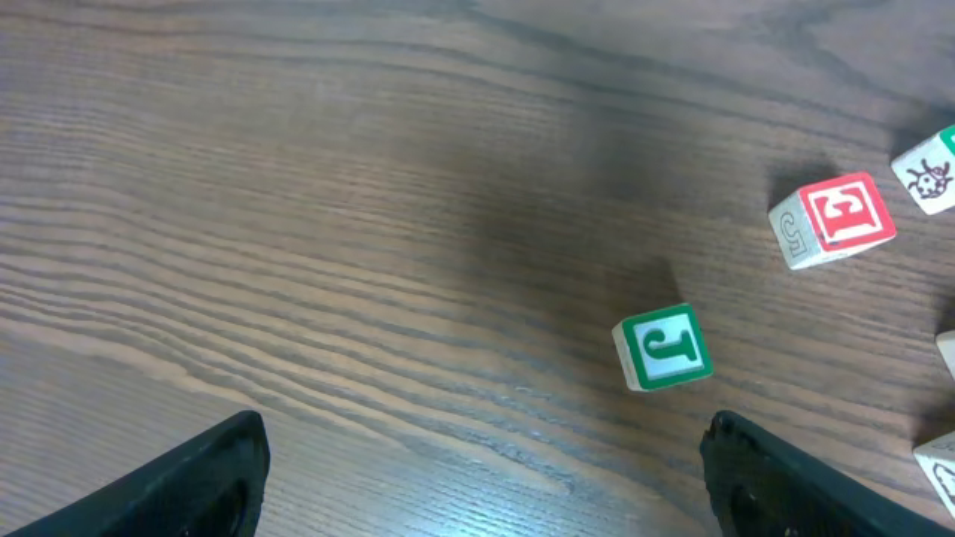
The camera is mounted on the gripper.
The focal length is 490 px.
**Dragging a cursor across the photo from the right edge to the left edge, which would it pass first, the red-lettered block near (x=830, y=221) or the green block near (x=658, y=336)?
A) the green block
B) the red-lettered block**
B) the red-lettered block

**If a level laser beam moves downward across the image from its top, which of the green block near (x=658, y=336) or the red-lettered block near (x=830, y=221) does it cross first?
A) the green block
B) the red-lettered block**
B) the red-lettered block

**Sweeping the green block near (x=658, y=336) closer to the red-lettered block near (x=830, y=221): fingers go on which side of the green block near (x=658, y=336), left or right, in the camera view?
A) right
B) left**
B) left

